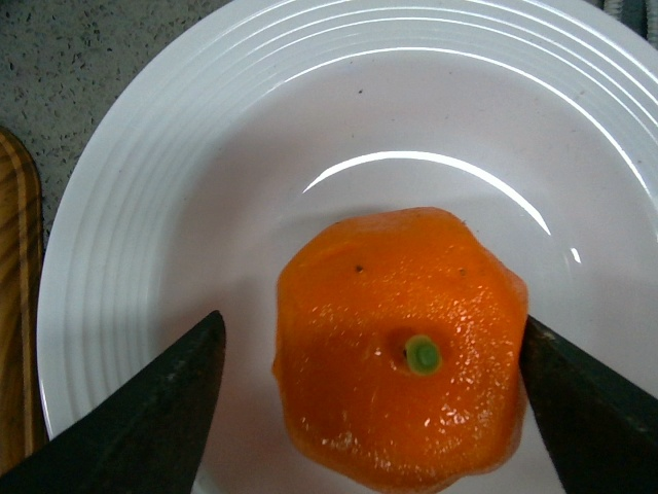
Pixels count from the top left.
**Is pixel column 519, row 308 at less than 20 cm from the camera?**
Yes

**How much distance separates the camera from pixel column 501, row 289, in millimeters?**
93 mm

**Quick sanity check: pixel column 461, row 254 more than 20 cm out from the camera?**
No

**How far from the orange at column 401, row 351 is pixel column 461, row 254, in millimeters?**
26 mm

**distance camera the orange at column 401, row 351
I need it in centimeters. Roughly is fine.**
9 cm

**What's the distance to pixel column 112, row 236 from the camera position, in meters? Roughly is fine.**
0.12 m

